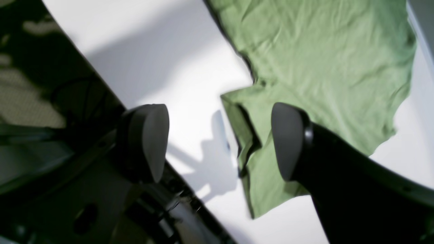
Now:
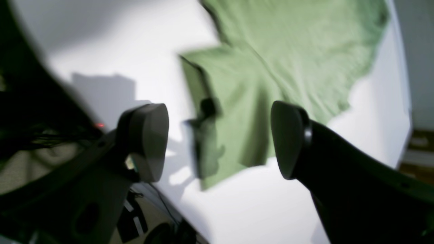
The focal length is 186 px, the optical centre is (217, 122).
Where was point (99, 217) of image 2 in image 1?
on the gripper
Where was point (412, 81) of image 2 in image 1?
out of view
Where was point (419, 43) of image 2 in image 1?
out of view
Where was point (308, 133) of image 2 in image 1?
on the gripper
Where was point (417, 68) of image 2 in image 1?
out of view
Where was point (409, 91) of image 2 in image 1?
out of view
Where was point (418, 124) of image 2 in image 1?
out of view
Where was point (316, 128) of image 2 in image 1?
on the gripper
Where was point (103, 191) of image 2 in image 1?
on the gripper
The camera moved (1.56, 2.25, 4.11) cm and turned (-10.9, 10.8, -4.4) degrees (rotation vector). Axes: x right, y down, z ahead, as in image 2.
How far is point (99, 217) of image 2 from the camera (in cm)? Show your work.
In image 1: it moves with the camera, so can't triangulate
Estimated depth ≈ 6.5 cm
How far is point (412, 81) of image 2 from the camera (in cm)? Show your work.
In image 1: out of view, so can't triangulate
Estimated depth ≈ 62.5 cm
